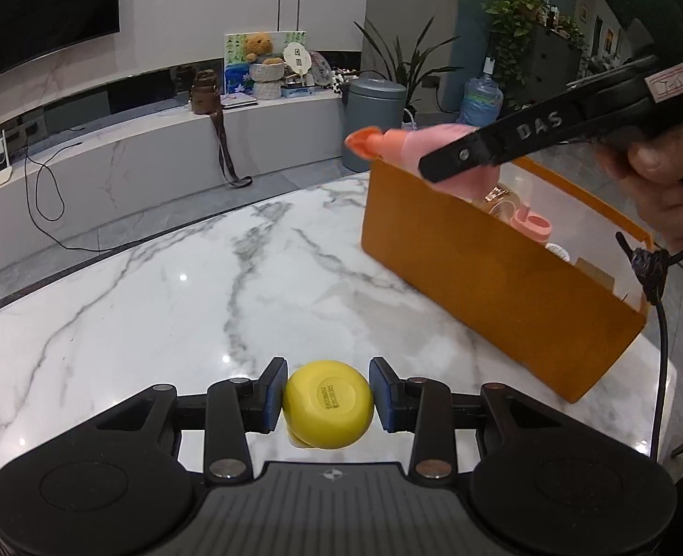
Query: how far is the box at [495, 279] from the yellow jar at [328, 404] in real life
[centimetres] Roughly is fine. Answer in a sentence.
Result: As the crow flies, the yellow jar at [328, 404] to the box at [495, 279] is 22 centimetres.
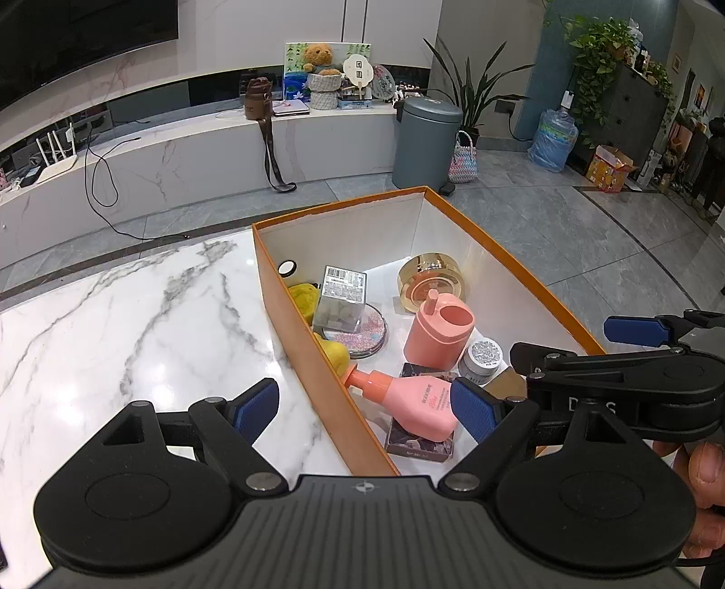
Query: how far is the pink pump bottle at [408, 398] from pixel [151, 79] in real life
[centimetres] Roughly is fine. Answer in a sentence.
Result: As the crow flies, pixel [151, 79] to the pink pump bottle at [408, 398] is 150 centimetres.
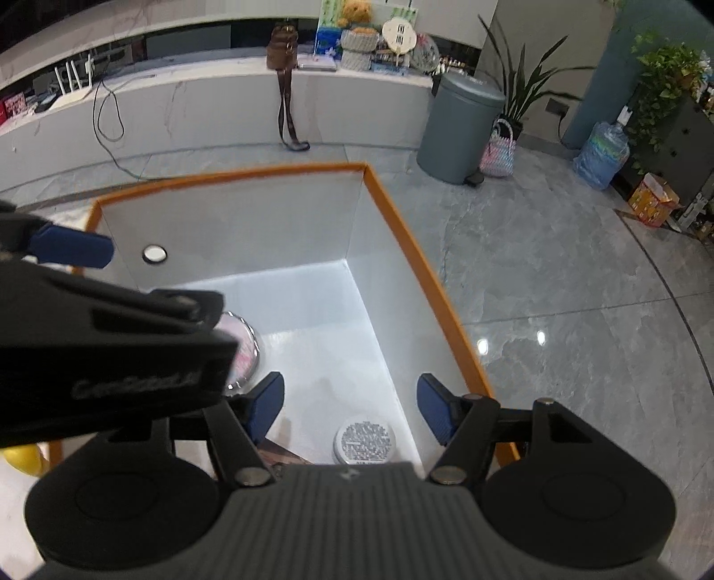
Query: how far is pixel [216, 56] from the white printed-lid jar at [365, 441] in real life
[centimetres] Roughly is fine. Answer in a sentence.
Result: As the crow flies, the white printed-lid jar at [365, 441] to pixel [216, 56] is 149 centimetres.
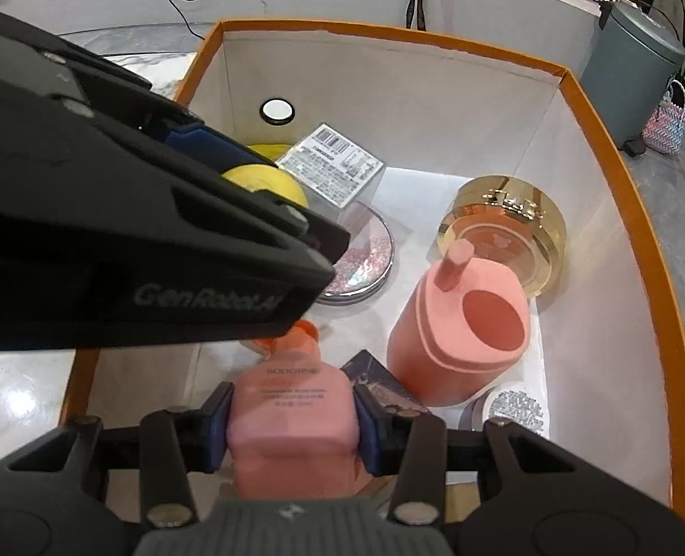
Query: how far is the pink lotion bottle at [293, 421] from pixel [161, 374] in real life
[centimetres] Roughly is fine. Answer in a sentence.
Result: As the crow flies, pixel [161, 374] to the pink lotion bottle at [293, 421] is 9 centimetres.
